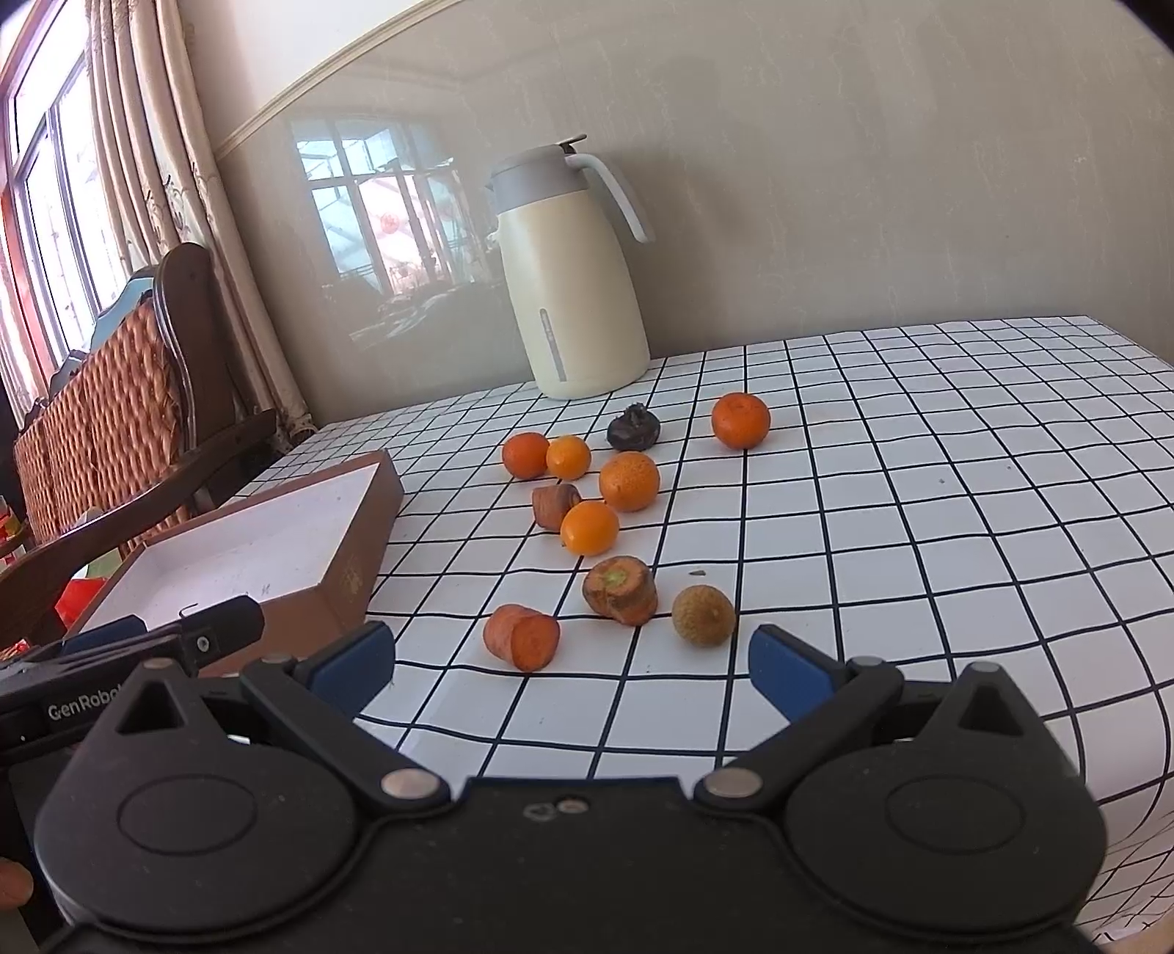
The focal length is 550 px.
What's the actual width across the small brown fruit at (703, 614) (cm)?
About 2.8 centimetres.
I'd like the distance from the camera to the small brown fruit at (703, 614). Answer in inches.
Somewhere near 9.0 inches.
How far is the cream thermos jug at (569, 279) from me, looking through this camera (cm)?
52.6 centimetres from the camera.
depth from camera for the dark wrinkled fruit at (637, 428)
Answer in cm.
It's roughly 42.7 centimetres from the lens.
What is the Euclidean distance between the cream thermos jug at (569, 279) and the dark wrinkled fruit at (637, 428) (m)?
About 0.202 metres, straight-line.
